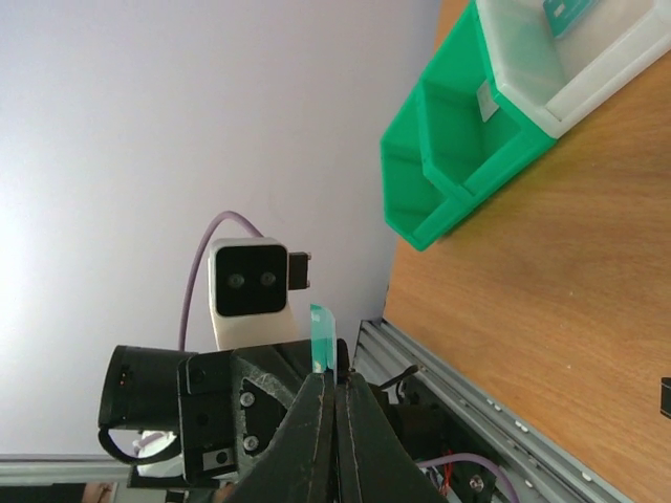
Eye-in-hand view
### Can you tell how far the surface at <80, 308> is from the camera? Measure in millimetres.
642 mm

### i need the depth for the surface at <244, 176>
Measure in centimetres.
69.0 cm

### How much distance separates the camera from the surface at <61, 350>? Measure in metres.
0.643 m

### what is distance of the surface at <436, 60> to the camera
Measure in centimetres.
48.2 cm

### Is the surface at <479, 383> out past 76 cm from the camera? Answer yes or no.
no

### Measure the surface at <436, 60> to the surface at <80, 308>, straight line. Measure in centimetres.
62.8 cm

